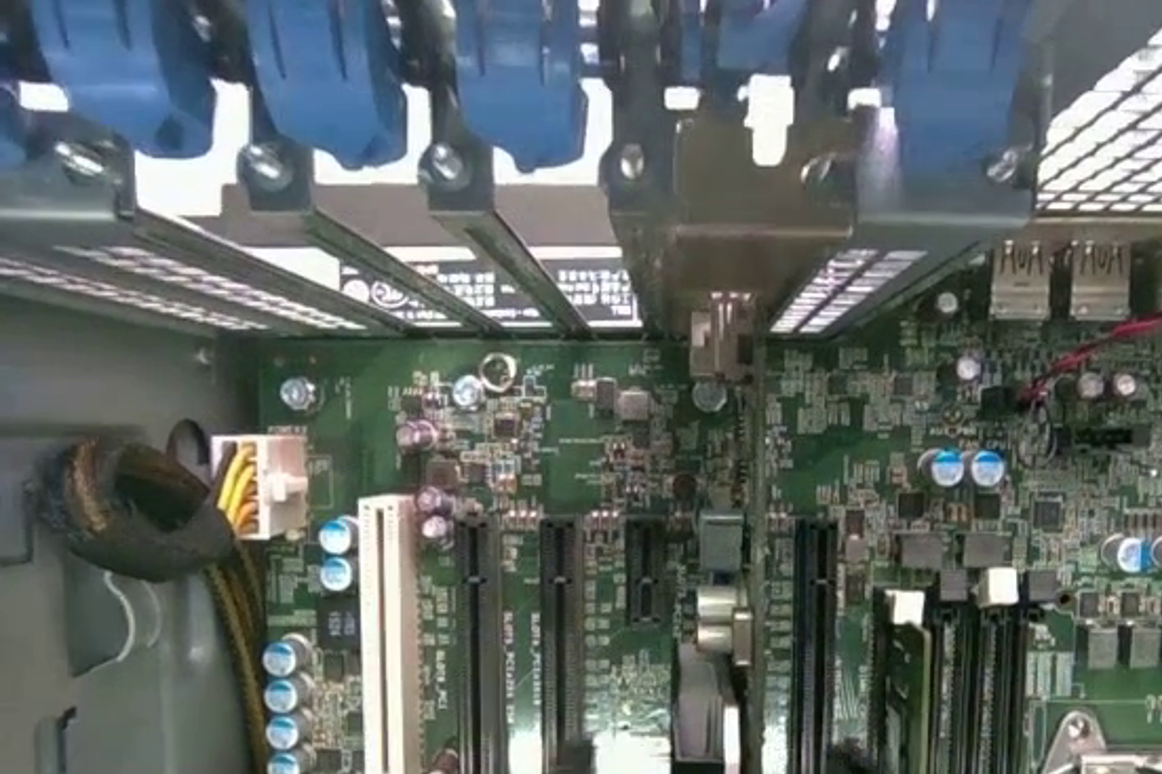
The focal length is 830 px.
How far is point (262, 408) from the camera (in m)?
0.203
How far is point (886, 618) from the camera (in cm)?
20.0
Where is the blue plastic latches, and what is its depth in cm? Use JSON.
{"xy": [509, 62], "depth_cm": 7.8}
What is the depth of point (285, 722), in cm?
20.0
